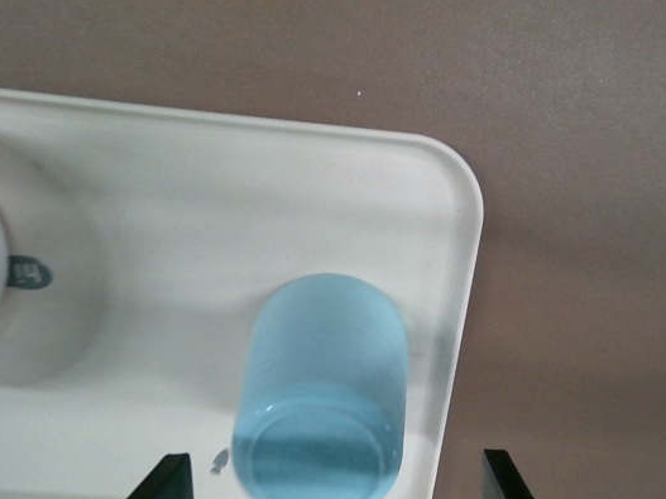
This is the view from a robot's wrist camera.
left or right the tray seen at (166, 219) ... left
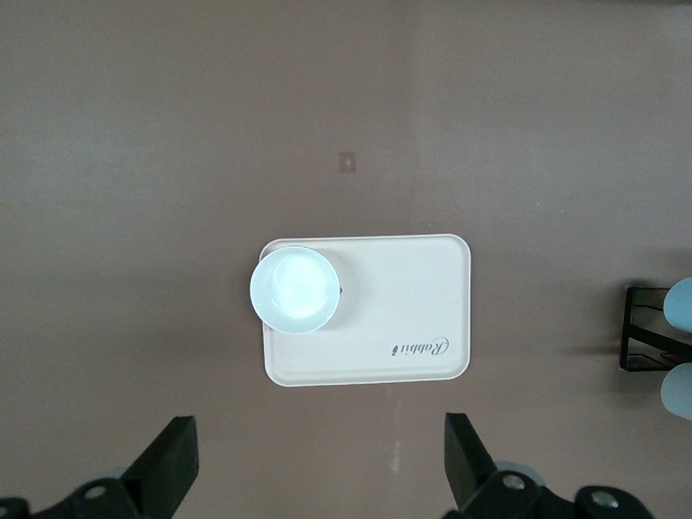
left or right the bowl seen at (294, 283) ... left
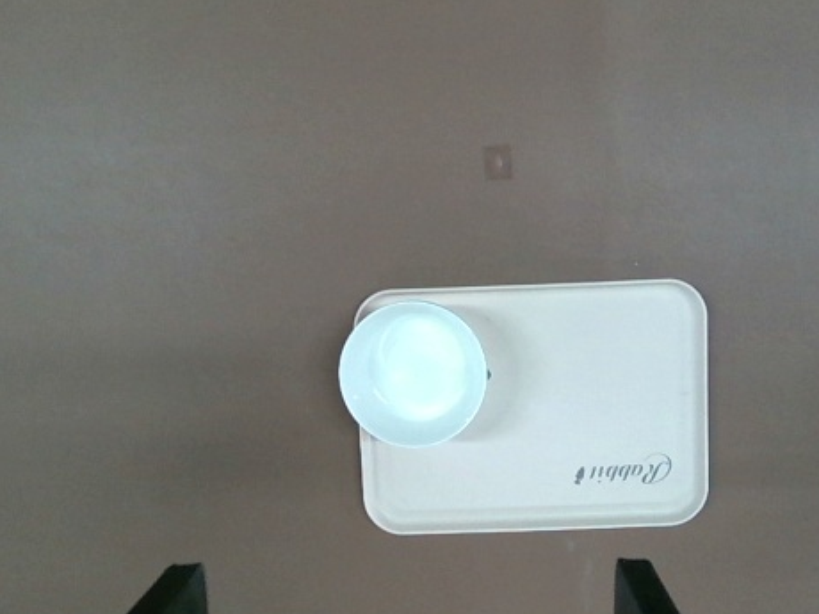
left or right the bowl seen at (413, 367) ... left
